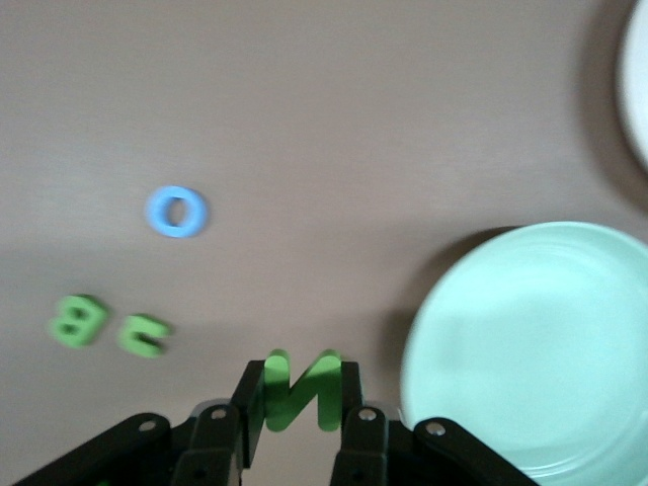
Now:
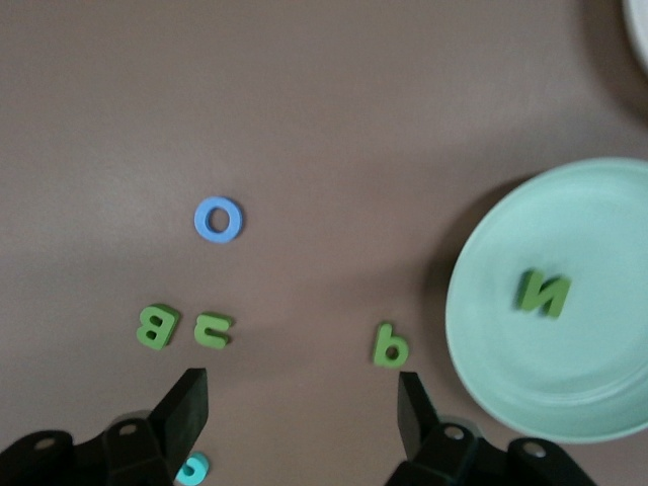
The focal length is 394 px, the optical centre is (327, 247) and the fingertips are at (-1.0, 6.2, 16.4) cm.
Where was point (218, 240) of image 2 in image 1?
[172, 234]
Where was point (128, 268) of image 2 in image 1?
[59, 249]
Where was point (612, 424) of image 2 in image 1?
out of view
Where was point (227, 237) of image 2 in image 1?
[183, 232]
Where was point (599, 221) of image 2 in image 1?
[572, 289]
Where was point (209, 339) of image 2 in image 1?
[137, 345]
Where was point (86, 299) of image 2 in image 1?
out of view
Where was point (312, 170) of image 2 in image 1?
[289, 178]
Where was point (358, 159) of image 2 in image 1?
[339, 178]
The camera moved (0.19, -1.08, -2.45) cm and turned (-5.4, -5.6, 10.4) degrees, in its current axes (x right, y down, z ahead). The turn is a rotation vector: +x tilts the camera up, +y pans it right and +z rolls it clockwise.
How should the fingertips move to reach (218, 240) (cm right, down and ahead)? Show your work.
Match in image 1: (172, 234)
Lens distortion: small
Corrected for the turn = (172, 234) rotated by (5.4, 5.6, -10.4) degrees = (211, 222)
Disparity in y = 222 - 240 = -18 px
Pixels from centre = 222 - 247 = -25 px
Depth = (focal length * move down - pixels from centre * move ahead) / disparity = (394 * (-1.08) - (-25) * (-2.45)) / (-18) = (-425.52 - 61.25) / (-18) = -486.77 / (-18) = 27.0 cm
Right of the camera = (x - centre x) * depth / focal length = (218 - 327) * 27.0 / 394 = -7.5 cm
Down from the camera = (y - centre y) * depth / focal length = (240 - 247) * 27.0 / 394 = -0.5 cm
From the fingertips = (right, down, depth) - fingertips = (-7.5, -0.5, 27.0) - (-1.0, 6.2, 16.4) = (-6.5, -6.7, 10.6) cm
Is that point where the fingertips would close? no
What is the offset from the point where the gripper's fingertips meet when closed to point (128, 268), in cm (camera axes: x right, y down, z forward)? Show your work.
Match in image 1: (59, 249)
Lens distortion: small
Corrected for the turn = (59, 249) rotated by (5.4, 5.6, -10.4) degrees = (113, 255)
Disparity in x = 113 - 128 = -15 px
Pixels from centre = 113 - 327 = -214 px
Depth = (focal length * move right - pixels from centre * move ahead) / disparity = (394 * 0.19 - (-214) * (-2.45)) / (-15) = (74.86 - 524.3) / (-15) = -449.44 / (-15) = 30.0 cm
Right of the camera = (x - centre x) * depth / focal length = (128 - 327) * 30.0 / 394 = -15.2 cm
Down from the camera = (y - centre y) * depth / focal length = (268 - 247) * 30.0 / 394 = 1.6 cm
From the fingertips = (right, down, depth) - fingertips = (-15.2, 1.6, 30.0) - (-1.0, 6.2, 16.4) = (-14.2, -4.6, 13.6) cm
Is that point where the fingertips would close? no
